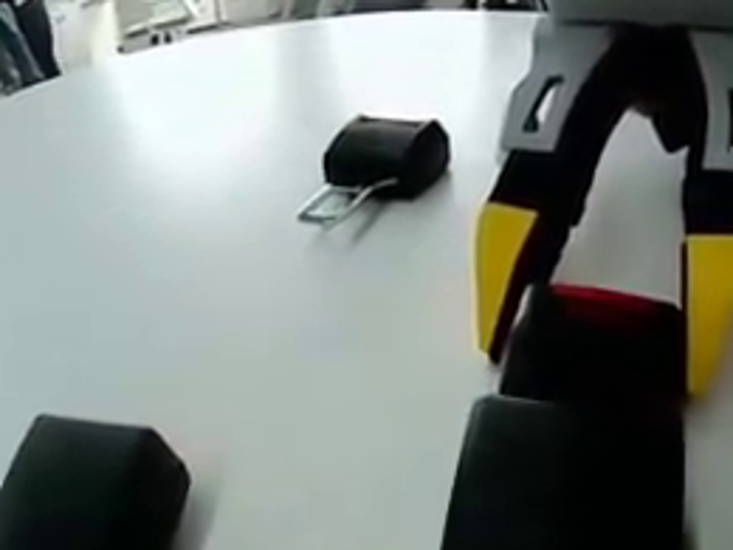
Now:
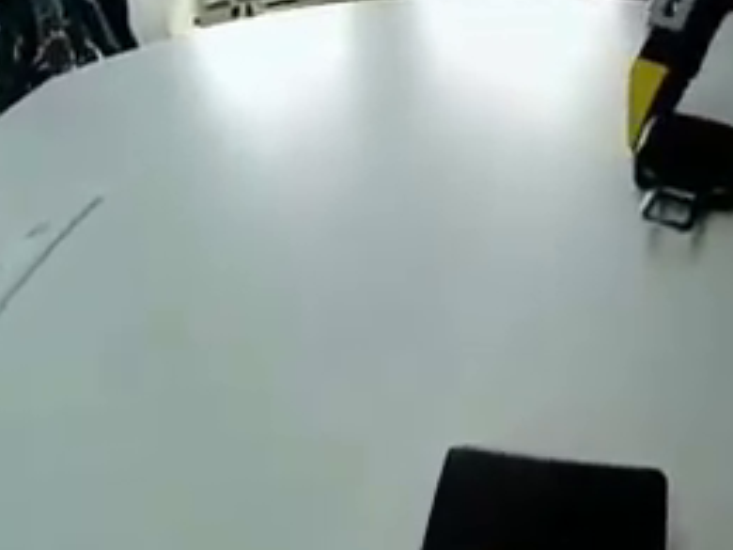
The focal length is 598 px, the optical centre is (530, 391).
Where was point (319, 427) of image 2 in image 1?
[26, 400]
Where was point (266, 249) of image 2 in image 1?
[40, 267]
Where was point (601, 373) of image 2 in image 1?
[220, 346]
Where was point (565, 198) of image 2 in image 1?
[266, 200]
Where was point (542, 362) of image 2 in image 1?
[180, 340]
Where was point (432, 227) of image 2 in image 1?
[154, 236]
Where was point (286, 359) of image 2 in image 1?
[23, 352]
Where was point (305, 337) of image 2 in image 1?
[39, 333]
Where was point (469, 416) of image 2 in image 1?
[115, 386]
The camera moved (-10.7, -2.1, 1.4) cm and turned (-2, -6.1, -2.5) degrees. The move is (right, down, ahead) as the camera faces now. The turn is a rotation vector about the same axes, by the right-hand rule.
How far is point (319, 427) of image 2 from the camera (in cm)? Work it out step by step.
Match in image 1: (26, 400)
Lens distortion: too large to triangulate
Depth ~ 16.9 cm
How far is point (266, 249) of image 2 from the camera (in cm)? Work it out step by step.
Match in image 1: (40, 267)
Lens distortion: too large to triangulate
Depth ~ 22.8 cm
